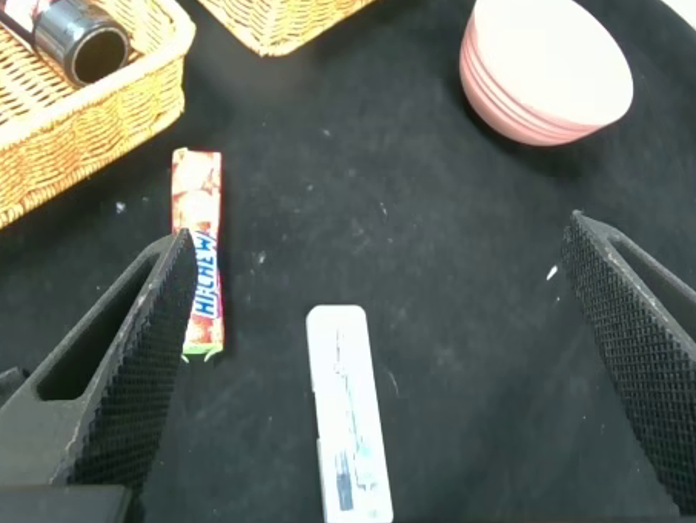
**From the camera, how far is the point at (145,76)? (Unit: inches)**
10.5 inches

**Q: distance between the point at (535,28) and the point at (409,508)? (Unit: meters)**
0.397 meters

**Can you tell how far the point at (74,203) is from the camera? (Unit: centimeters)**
28.9 centimeters

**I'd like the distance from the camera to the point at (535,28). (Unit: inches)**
17.0 inches

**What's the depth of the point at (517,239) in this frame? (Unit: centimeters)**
39.2 centimeters

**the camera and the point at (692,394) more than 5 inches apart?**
no

